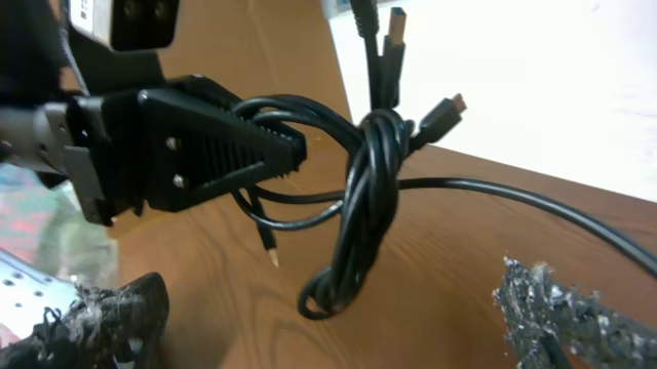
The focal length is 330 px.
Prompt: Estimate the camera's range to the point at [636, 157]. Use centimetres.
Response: 51.4 centimeters

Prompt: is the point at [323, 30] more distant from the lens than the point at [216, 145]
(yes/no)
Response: yes

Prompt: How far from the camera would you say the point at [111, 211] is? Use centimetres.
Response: 16.8 centimeters

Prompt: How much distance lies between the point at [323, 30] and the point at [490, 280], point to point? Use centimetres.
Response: 84.9 centimeters

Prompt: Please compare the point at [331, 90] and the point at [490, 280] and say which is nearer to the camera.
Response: the point at [490, 280]

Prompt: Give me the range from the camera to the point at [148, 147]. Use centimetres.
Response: 16.7 centimeters

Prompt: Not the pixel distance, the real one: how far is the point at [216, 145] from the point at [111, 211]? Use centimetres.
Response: 6.3 centimeters

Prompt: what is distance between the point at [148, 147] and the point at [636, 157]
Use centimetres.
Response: 67.1 centimeters

